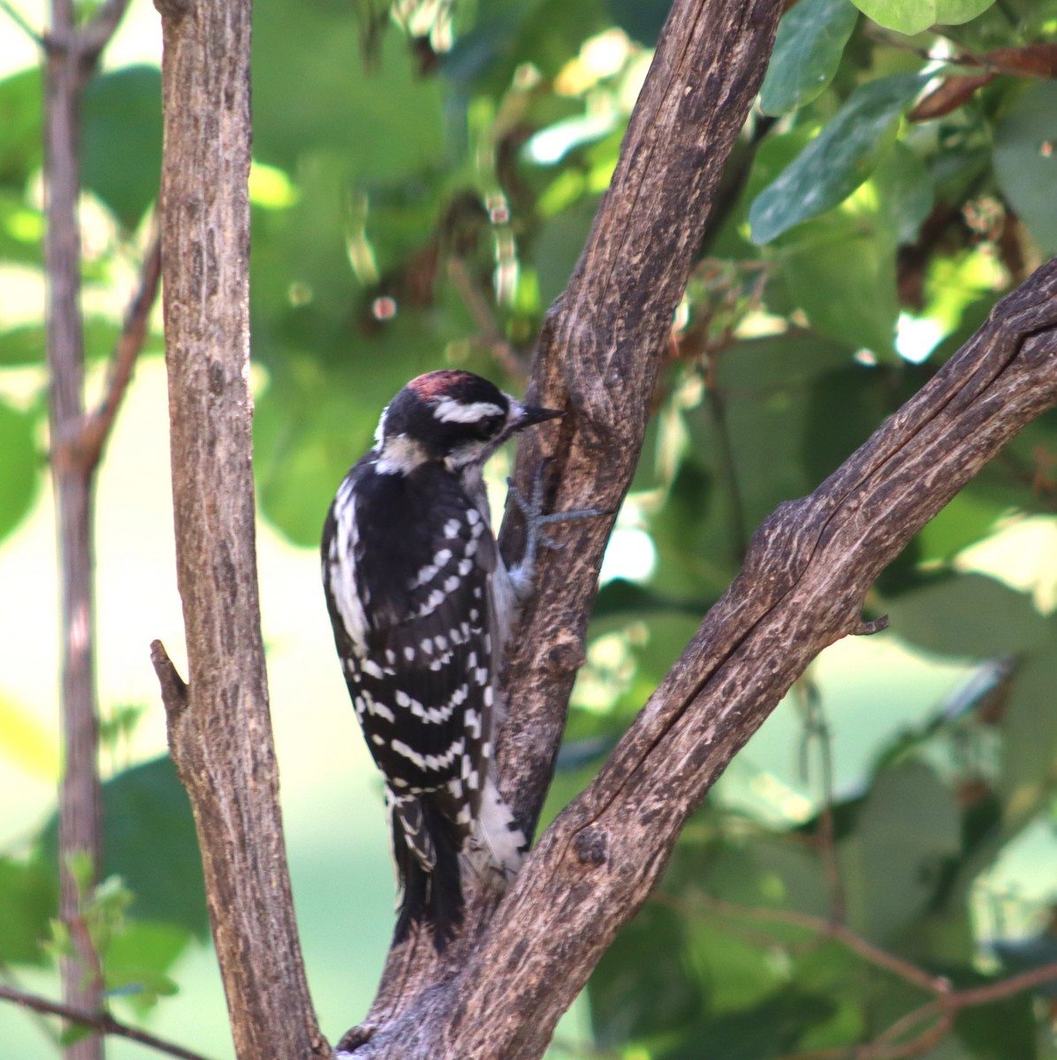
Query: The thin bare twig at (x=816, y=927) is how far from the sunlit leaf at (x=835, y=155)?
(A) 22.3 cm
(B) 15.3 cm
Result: A
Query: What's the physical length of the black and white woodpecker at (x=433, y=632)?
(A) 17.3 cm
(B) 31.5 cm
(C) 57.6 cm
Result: A
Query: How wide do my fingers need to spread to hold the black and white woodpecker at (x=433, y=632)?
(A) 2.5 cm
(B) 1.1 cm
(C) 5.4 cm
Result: C
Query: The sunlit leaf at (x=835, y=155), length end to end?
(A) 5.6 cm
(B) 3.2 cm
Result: A
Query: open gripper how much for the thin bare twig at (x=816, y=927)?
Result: 0.4 cm
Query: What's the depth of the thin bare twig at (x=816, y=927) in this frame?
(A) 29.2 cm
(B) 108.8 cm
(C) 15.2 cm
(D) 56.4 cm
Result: D
